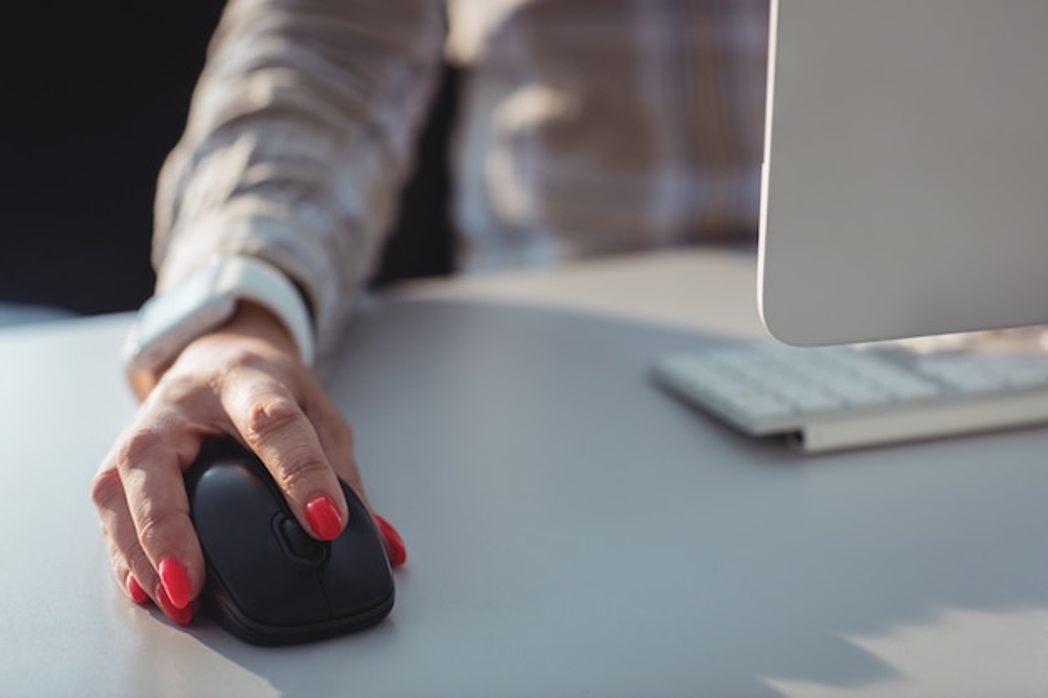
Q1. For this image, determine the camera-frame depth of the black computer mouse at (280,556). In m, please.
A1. Measured from the camera, the black computer mouse at (280,556) is 0.663 meters away.

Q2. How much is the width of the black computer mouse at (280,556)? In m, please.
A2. From the image, the width of the black computer mouse at (280,556) is estimated at 0.066 meters.

